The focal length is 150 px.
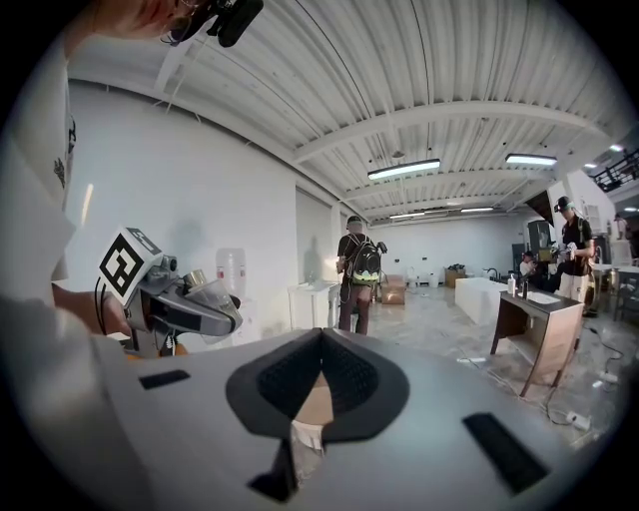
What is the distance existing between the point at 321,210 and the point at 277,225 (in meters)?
1.762

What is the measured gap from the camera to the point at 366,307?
1.876 metres

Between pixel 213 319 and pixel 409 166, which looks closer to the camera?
pixel 213 319

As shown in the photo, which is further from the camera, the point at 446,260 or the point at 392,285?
the point at 446,260

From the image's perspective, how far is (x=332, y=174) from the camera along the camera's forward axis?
307.6 cm

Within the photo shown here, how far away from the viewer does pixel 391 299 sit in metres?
3.723

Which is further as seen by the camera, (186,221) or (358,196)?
(358,196)

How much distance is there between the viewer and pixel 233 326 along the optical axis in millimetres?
159

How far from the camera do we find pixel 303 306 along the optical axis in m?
2.127

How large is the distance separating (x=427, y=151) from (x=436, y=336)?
3118mm

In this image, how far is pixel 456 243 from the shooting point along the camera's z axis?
4601mm

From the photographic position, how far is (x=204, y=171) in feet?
4.091

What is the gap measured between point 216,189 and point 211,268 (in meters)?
0.862

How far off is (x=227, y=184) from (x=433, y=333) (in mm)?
3562

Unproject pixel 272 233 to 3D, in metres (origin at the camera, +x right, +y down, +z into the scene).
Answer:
(-0.685, -0.310, 2.058)

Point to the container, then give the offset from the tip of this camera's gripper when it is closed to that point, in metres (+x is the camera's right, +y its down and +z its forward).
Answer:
[208, 292], offset (-0.137, -0.005, 0.058)

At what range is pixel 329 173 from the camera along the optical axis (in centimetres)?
303.0

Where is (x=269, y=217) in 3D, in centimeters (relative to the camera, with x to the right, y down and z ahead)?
(-72.3, -53.2, 202.0)
